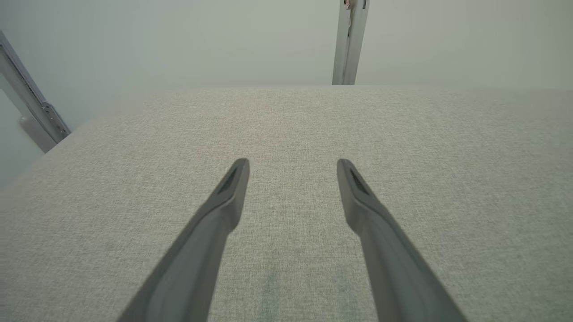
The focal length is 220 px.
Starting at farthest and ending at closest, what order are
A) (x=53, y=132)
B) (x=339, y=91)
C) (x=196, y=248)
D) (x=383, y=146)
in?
(x=53, y=132)
(x=339, y=91)
(x=383, y=146)
(x=196, y=248)

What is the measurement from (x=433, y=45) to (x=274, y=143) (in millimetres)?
682

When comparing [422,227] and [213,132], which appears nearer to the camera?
[422,227]

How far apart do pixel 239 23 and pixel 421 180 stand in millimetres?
600

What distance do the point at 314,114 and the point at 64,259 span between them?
29.9 centimetres

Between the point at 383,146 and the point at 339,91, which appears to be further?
the point at 339,91

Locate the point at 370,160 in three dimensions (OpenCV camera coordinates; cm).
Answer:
(8.8, 0.9, 23.8)

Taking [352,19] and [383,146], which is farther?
[352,19]

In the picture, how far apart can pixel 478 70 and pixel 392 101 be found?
24.45 inches

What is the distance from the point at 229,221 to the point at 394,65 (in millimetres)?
769

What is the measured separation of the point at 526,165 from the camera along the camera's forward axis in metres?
0.227

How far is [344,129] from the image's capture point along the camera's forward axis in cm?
28.2

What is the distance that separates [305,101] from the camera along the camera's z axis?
13.89 inches

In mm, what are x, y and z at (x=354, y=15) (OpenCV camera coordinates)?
(179, -379, 603)

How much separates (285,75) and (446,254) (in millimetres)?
630

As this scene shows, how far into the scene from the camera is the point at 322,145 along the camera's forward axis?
0.847 ft

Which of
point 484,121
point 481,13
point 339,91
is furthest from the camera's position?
point 481,13

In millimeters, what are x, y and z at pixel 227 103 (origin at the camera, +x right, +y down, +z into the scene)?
(-101, -79, 353)

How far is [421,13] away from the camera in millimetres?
605

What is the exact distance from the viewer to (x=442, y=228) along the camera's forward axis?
17.7cm

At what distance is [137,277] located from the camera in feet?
0.500

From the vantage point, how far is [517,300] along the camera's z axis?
0.139 metres

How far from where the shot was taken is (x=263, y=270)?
0.157 metres
